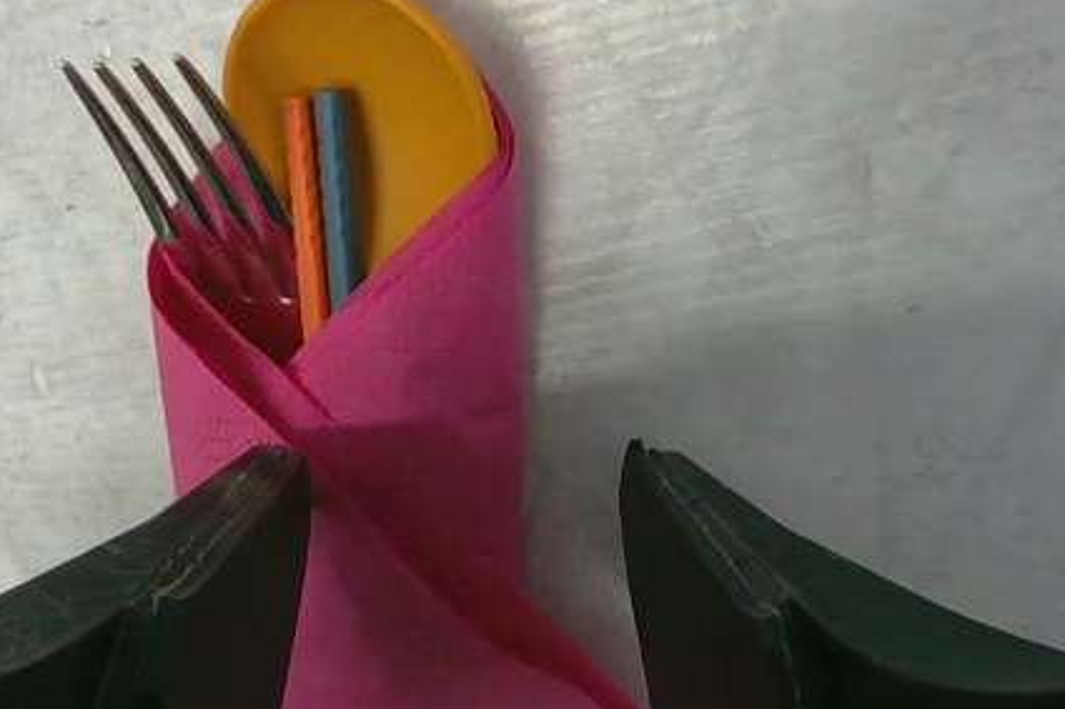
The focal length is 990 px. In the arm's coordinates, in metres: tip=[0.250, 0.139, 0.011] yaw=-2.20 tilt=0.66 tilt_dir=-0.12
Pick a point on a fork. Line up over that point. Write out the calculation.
Fork: pixel (229, 234)
Spot straight below the gripper: (446, 456)
Gap right in the picture ≈ -0.040 m
Gap up in the picture ≈ 0.030 m
Picture right, in the arm's axes = (cos(yaw), sin(yaw)) = (cos(-2.20), sin(-2.20)) = (-0.589, -0.808)
Picture up, in the arm's axes = (-sin(yaw), cos(yaw)) = (0.808, -0.589)
Move = gap right × picture right + gap up × picture up = -0.040 × (-0.589, -0.808) + 0.030 × (0.808, -0.589) = (0.048, 0.015) m
New position = tip + move = (0.250, 0.139) + (0.048, 0.015) = (0.298, 0.154) m
Length of the move = √(0.048² + 0.015²) = 0.050 m
Lined up already (within 0.02 m)? 0.050 ≥ 0.02, so no
